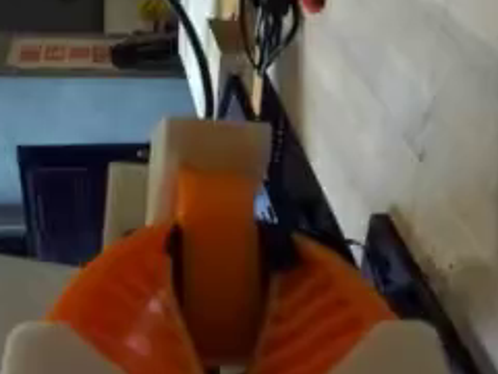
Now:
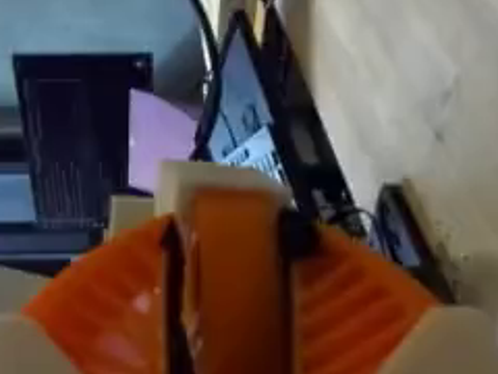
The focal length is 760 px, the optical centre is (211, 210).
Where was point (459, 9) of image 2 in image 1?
[432, 35]
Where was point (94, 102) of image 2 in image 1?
[96, 191]
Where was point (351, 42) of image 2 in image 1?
[338, 91]
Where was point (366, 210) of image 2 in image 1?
[356, 241]
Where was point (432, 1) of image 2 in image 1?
[408, 35]
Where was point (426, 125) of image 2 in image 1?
[409, 149]
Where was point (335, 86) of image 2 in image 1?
[325, 134]
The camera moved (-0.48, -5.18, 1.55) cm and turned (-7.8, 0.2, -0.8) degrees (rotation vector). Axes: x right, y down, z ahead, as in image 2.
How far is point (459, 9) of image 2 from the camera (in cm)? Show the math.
Same point in image 1: (432, 35)
Lens distortion: small
Corrected for the turn = (432, 35) rotated by (7.8, -0.2, 0.8) degrees = (442, -75)
Parallax in y = -75 - 9 = -84 px
Pixels from centre = -75 - 210 = -285 px
Depth = (focal length * move down - pixels from centre * move ahead) / parallax = (760 * (-5.18) - (-285) * 1.55) / (-84) = (-3936.8 - (-441.75)) / (-84) = -3495.05 / (-84) = 41.6 cm
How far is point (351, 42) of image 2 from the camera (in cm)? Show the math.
Same point in image 1: (338, 91)
Lens distortion: small
Corrected for the turn = (338, 91) rotated by (7.8, -0.2, 0.8) degrees = (342, -16)
Parallax in y = -16 - 42 = -58 px
Pixels from centre = -16 - 210 = -226 px
Depth = (focal length * move down - pixels from centre * move ahead) / parallax = (760 * (-5.18) - (-226) * 1.55) / (-58) = (-3936.8 - (-350.3)) / (-58) = -3586.5 / (-58) = 61.8 cm
